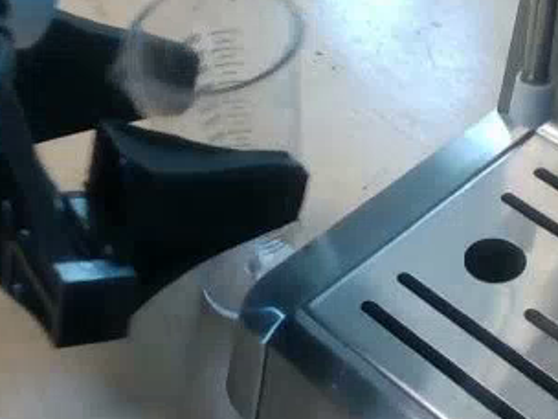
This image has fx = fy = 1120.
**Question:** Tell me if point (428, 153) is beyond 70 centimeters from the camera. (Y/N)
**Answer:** N

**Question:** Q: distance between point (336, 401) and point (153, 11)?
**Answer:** 14.2 centimeters

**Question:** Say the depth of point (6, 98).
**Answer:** 29.7 centimeters

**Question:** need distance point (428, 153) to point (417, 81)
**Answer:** 4.5 centimeters

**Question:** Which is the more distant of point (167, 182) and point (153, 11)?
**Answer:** point (153, 11)

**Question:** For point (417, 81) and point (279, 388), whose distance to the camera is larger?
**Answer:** point (417, 81)

